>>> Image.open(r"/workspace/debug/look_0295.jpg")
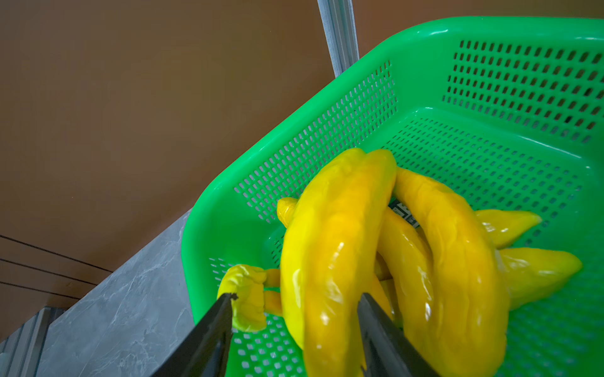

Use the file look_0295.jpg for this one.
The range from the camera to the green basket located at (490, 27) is 209 millimeters.
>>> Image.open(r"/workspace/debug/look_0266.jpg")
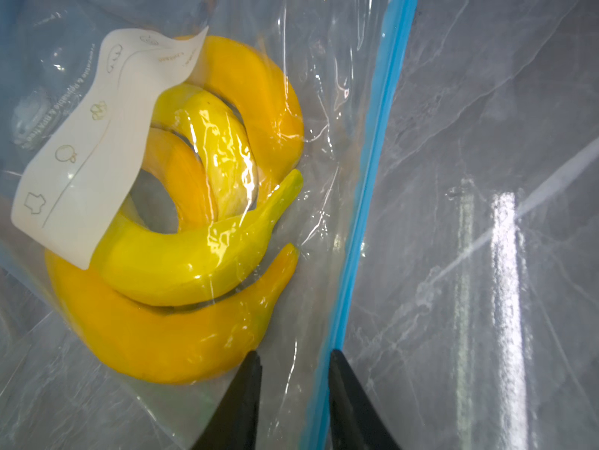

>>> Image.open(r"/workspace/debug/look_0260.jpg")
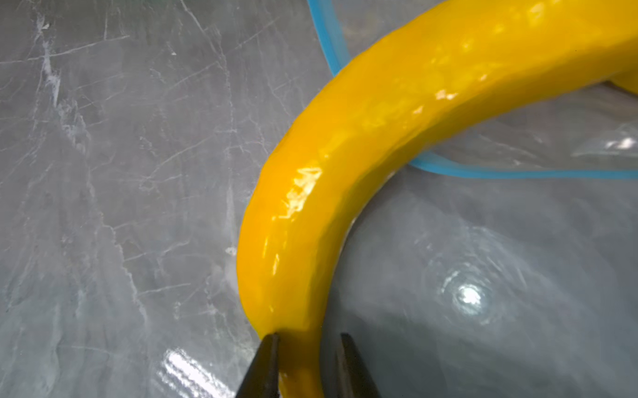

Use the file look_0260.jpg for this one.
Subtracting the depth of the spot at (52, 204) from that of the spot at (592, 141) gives -50 millimeters.
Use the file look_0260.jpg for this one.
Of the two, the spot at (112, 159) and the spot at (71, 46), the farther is the spot at (71, 46).
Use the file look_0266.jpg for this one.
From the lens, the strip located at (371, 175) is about 143 millimeters away.
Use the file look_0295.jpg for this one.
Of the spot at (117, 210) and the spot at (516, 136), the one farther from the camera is the spot at (117, 210).
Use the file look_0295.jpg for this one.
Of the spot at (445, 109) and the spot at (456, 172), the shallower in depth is the spot at (456, 172).
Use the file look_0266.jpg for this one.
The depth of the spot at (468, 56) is 141 millimeters.
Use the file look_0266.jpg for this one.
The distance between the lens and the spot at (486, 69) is 137 millimeters.
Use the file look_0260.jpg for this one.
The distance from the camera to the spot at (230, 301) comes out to 128 millimeters.
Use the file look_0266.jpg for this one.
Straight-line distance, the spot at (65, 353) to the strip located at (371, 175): 251 millimeters.
